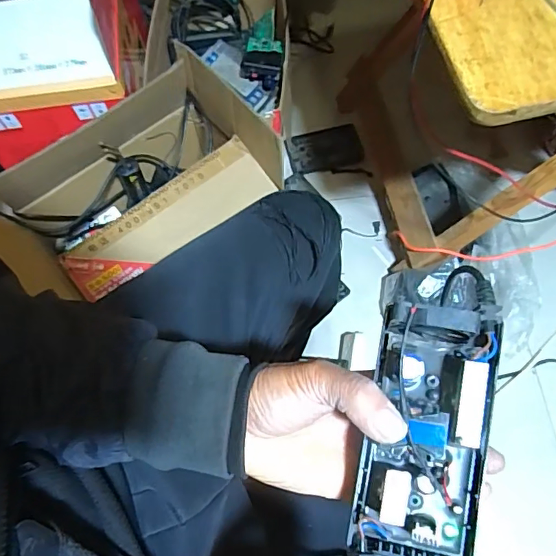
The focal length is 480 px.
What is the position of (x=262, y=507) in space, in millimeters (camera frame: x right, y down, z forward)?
(-15, 225, 443)

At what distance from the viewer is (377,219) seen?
996 millimetres

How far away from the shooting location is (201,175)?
0.696 m

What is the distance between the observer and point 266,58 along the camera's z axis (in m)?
0.904

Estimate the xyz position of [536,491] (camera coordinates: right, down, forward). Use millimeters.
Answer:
(448, 371, 791)

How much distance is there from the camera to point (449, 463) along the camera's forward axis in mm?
279

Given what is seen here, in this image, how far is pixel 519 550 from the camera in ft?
2.473

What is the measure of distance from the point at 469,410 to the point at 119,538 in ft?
0.863

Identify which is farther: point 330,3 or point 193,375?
point 330,3

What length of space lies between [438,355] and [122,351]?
0.200m

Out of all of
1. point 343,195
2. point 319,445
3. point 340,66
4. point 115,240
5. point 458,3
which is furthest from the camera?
point 340,66

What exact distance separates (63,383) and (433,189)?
0.871 meters

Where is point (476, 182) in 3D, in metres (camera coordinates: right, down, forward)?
(0.395, -0.185, 0.975)

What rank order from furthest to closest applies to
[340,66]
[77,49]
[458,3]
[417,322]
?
[340,66] → [77,49] → [458,3] → [417,322]

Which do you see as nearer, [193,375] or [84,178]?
[193,375]

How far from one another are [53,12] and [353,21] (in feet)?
2.426

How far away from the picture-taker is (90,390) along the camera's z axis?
0.287m

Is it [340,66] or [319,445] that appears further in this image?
[340,66]

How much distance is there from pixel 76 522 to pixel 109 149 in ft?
1.721

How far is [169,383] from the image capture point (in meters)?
0.298

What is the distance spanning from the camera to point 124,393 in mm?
289

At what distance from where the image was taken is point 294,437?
0.303 m

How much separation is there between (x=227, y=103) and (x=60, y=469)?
512 millimetres
